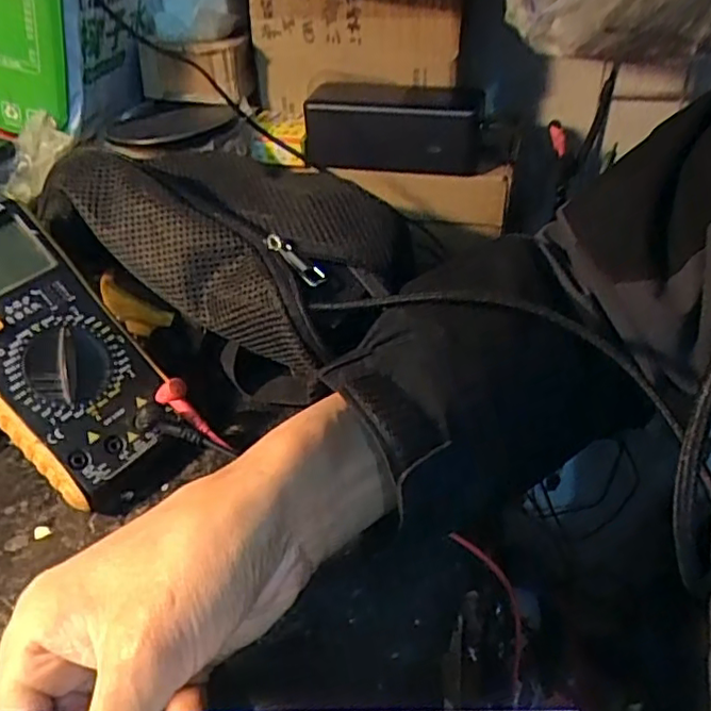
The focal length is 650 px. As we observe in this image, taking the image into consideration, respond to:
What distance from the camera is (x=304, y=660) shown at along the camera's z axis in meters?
0.27

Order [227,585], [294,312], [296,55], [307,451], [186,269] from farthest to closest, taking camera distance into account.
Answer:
[296,55], [186,269], [294,312], [307,451], [227,585]

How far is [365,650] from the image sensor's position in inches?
10.82

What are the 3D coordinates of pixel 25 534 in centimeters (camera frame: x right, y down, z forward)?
(-17.0, 9.3, 33.3)

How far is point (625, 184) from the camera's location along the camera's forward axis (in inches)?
13.88

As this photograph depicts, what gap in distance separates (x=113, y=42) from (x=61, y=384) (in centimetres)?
27.6

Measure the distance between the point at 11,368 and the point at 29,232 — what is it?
0.08 meters

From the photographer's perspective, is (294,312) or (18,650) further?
(294,312)

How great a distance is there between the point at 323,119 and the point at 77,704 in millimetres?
395

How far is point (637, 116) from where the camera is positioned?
1.801ft

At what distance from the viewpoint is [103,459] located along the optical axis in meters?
0.33

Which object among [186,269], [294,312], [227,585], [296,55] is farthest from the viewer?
[296,55]

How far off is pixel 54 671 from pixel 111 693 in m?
0.04

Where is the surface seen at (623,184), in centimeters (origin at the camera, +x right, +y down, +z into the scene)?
(14.7, -9.4, 35.4)

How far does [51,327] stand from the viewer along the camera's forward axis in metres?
0.34

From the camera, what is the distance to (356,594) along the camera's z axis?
0.964ft

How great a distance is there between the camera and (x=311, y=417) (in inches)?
10.33

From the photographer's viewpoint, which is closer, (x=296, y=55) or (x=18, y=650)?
(x=18, y=650)

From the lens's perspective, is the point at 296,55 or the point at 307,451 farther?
the point at 296,55

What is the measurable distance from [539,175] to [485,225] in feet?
0.44

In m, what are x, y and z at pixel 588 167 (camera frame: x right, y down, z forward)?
(0.169, -0.137, 0.470)

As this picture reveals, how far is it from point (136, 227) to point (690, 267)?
293mm

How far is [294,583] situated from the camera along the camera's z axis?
246 millimetres
